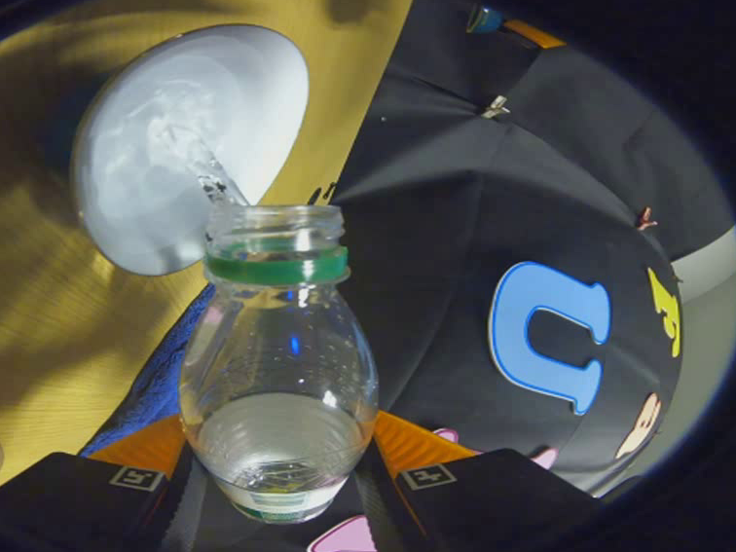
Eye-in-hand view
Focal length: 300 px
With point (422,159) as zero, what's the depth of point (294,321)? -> -0.468 m.
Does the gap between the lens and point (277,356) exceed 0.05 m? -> Yes.
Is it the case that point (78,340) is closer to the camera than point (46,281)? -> No.
